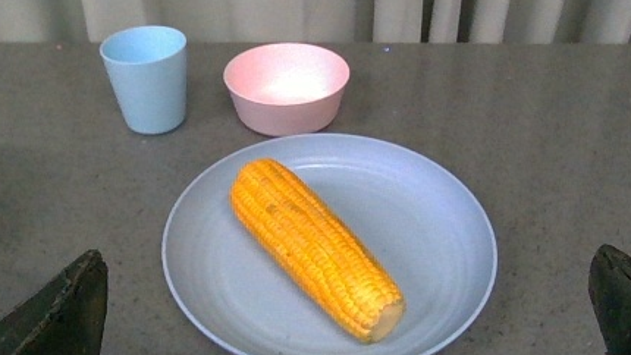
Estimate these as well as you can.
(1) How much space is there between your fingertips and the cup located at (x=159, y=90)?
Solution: 17.4 inches.
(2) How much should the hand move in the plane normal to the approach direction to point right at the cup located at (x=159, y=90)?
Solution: Left by 5.2 inches; down by 6.2 inches.
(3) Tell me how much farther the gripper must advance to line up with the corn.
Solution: 9.0 inches.
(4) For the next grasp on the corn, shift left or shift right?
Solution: Left.
